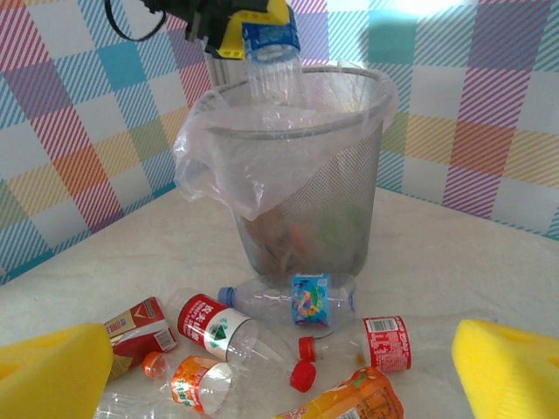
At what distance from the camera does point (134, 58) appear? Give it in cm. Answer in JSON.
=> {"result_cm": 75.3}
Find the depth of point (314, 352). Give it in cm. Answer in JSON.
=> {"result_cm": 40.9}
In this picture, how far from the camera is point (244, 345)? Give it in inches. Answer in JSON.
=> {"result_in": 16.1}
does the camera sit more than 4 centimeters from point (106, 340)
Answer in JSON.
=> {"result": true}
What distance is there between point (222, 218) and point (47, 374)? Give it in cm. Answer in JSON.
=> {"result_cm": 66.4}
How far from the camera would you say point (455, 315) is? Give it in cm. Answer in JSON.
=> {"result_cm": 46.3}
